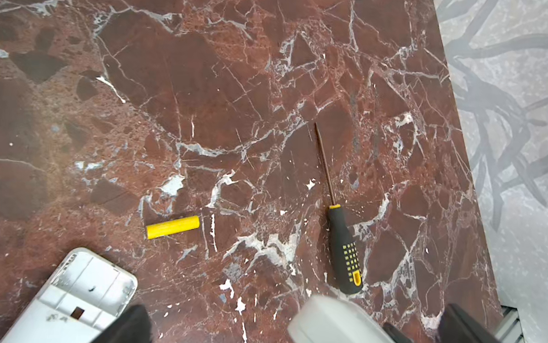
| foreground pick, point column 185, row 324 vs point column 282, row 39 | point column 185, row 324 |
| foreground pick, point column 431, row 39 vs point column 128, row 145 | point column 128, row 145 |
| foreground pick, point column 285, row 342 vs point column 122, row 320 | point column 122, row 320 |
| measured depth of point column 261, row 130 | 34.0 centimeters |
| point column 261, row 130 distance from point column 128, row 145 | 13.2 centimeters |
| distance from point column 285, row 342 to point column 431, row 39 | 55.2 centimeters |
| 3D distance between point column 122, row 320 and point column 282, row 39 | 34.1 centimeters |
